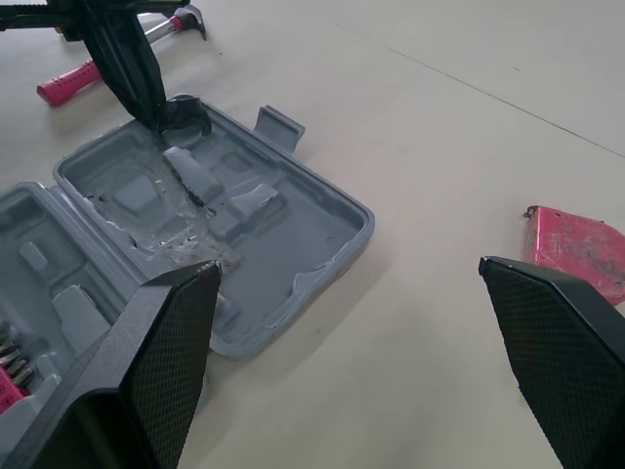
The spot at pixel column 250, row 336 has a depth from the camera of 19 centimetres.
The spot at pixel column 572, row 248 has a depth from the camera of 23 centimetres.
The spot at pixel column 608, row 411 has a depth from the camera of 6 centimetres.
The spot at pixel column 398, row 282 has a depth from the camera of 23 centimetres.
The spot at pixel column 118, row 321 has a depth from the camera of 7 centimetres.
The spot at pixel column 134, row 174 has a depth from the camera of 28 centimetres.
